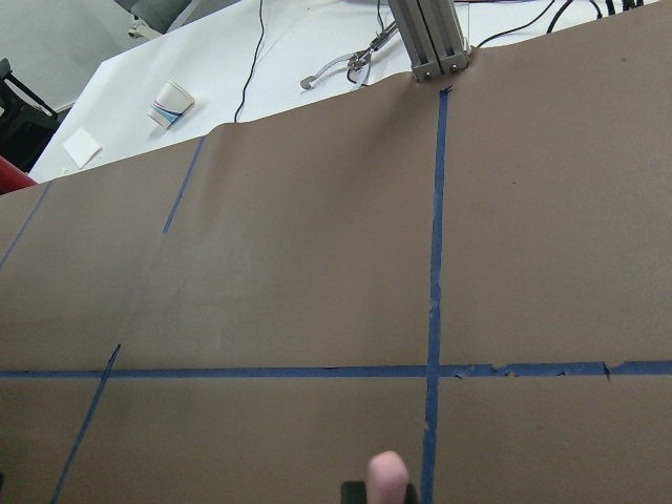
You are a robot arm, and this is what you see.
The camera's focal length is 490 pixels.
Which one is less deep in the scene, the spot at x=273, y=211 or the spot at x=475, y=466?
spot at x=475, y=466
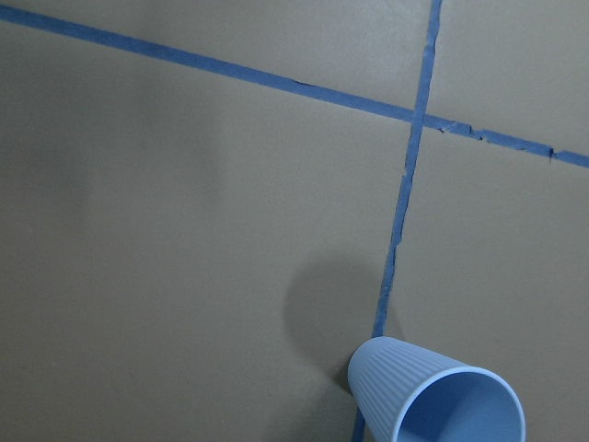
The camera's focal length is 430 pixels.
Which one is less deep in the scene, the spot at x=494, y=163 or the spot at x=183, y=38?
spot at x=183, y=38
